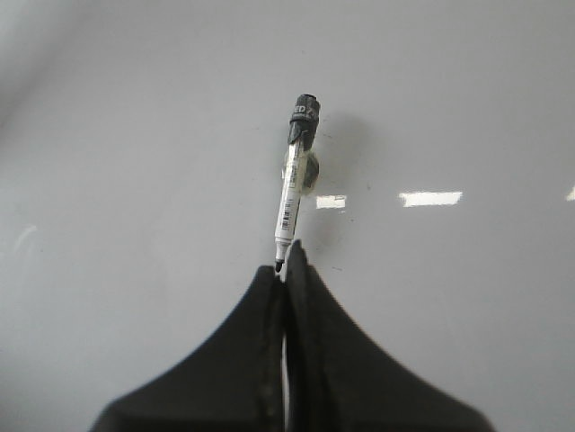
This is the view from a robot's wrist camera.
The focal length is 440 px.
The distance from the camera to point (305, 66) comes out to 37 cm.
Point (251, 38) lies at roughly 37 cm from the camera.
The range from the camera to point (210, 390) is 6 cm.
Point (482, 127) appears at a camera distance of 36 cm.
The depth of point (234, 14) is 38 cm.
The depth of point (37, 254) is 36 cm.
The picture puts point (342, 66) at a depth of 37 cm.
